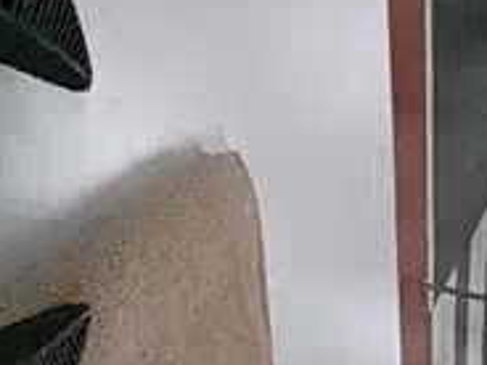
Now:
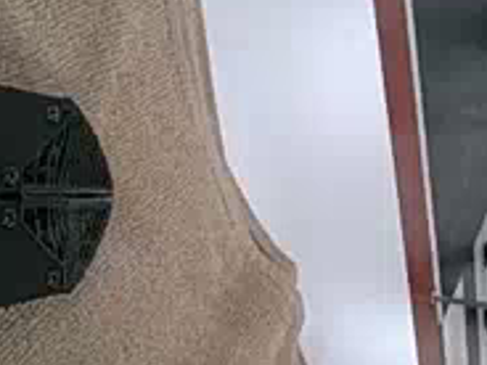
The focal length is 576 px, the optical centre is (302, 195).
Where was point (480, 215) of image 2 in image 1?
[480, 208]
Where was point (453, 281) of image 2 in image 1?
[447, 270]
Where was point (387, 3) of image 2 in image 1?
out of view
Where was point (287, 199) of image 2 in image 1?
[270, 97]
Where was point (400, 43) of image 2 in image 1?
[416, 24]
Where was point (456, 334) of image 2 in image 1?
[445, 323]
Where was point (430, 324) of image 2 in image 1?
[418, 310]
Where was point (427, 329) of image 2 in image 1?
[414, 316]
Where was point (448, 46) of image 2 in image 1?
[464, 33]
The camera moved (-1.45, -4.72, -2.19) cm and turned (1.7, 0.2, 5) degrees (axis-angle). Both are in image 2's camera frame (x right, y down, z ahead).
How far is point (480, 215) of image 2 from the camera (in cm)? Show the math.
Match in image 1: (480, 208)
Lens distortion: small
Without the rotation = (480, 208) rotated by (-1.7, -0.2, -5) degrees = (479, 210)
Shift in y = 210 - 215 = -5 px, too small to triangulate
Depth by eye ≈ 483.0 cm
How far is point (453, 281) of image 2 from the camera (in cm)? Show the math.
Match in image 1: (447, 270)
Lens distortion: small
Without the rotation = (447, 270) rotated by (-1.7, -0.2, -5) degrees = (452, 274)
Shift in y = 274 - 281 = -7 px, too small to triangulate
Depth by eye ≈ 420.6 cm
